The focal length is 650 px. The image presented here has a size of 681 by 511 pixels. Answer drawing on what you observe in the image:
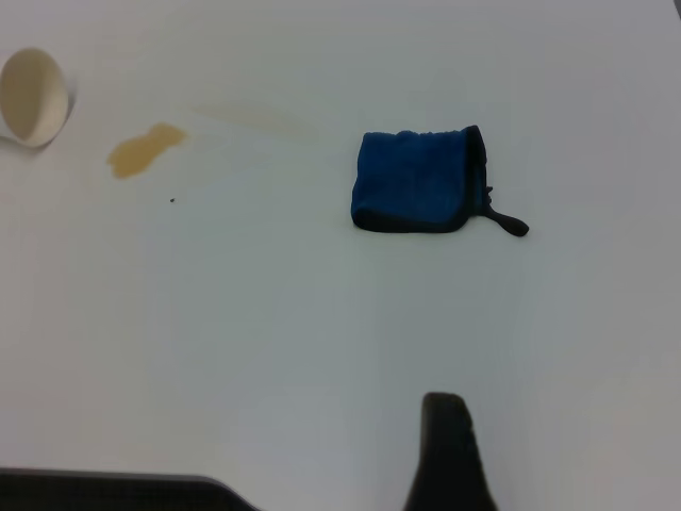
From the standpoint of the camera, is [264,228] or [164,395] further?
[264,228]

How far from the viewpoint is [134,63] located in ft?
2.28

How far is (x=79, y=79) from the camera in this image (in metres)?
0.69

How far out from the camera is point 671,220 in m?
0.56

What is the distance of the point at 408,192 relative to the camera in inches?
22.81

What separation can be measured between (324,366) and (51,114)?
390mm

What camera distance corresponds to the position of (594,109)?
2.096ft

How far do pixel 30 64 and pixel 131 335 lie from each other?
308mm

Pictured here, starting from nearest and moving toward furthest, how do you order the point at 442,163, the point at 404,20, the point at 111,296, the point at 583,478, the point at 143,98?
the point at 583,478, the point at 111,296, the point at 442,163, the point at 143,98, the point at 404,20

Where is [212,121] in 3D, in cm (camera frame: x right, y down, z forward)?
(-12.2, -13.9, 64.7)

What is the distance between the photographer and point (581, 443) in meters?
0.47

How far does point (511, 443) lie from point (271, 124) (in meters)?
0.37

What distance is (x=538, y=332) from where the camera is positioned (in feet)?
1.68

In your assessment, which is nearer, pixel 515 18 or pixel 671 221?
pixel 671 221

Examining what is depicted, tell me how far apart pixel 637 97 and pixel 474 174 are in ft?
0.66

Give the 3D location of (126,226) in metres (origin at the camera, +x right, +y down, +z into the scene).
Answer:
(-0.187, -0.031, 0.582)

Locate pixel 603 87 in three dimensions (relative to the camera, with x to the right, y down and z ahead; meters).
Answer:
(0.269, -0.173, 0.654)

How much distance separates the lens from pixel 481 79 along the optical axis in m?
0.67

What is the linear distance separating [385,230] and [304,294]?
0.307 ft

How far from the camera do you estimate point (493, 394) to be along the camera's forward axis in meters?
0.49

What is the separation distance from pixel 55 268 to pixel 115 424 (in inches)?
6.18

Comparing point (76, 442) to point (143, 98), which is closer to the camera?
point (76, 442)

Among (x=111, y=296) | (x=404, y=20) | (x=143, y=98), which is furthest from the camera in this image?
(x=404, y=20)
